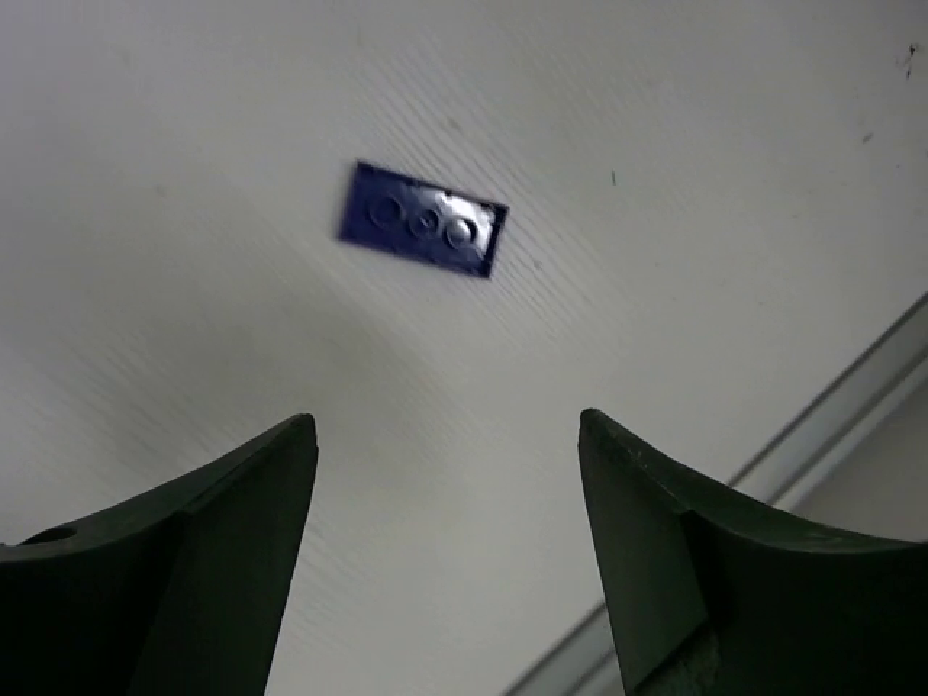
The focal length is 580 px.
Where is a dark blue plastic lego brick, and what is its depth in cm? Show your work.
Pixel: (403, 216)
Edge pixels: (348, 200), (496, 242)
Apparent size = √((496 - 348)² + (242 - 200)²) = 154 px
Physical size ≈ 6.4 cm
Distance = focal length × physical size / apparent size = 580 × 6.4 / 154 = 24.1 cm
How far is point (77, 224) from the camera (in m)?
0.209
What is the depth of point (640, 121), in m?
0.250
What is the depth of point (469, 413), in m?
0.263
